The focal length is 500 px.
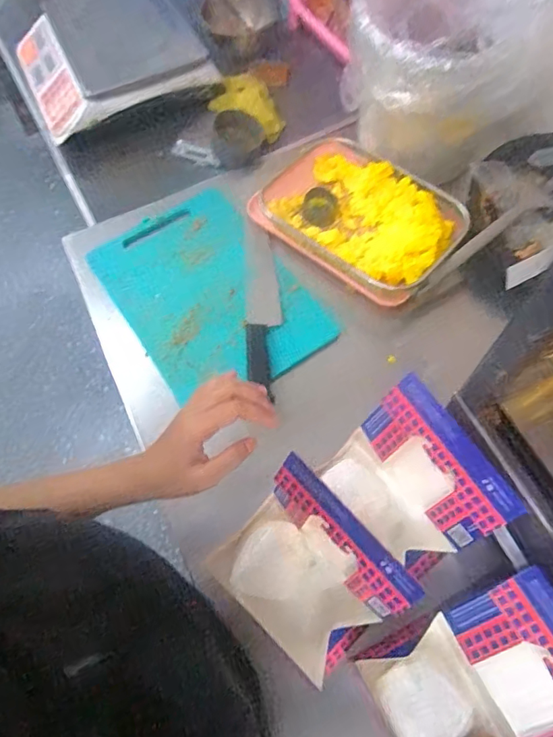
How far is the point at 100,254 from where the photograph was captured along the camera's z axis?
0.806 m

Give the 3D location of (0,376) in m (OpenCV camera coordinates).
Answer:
(-0.884, 0.025, 1.611)

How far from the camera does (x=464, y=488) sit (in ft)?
1.676

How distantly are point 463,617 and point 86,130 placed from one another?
946mm

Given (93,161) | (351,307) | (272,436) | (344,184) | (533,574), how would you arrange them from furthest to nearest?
1. (93,161)
2. (344,184)
3. (351,307)
4. (272,436)
5. (533,574)

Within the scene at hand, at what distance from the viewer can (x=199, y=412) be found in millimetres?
434

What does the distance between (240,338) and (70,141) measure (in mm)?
530

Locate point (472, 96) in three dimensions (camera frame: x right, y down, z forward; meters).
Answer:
(0.254, -0.352, 0.651)

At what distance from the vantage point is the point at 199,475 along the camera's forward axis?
42.6cm

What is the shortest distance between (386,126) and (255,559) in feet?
2.194

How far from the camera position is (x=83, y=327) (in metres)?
1.675

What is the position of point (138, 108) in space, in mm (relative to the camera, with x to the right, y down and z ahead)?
(-247, -466, 901)

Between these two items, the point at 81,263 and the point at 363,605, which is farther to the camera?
the point at 81,263

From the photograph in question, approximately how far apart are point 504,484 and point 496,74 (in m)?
0.497

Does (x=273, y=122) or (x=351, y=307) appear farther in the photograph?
(x=273, y=122)

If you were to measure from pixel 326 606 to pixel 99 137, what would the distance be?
0.860 meters

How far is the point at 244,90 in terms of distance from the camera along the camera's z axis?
938 mm

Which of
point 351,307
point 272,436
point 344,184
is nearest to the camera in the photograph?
point 272,436

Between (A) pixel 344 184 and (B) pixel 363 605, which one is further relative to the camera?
(A) pixel 344 184

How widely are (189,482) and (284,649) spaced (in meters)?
0.237

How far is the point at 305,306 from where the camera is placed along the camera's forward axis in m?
0.748

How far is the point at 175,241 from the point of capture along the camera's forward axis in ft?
2.657

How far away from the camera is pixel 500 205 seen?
0.771 m
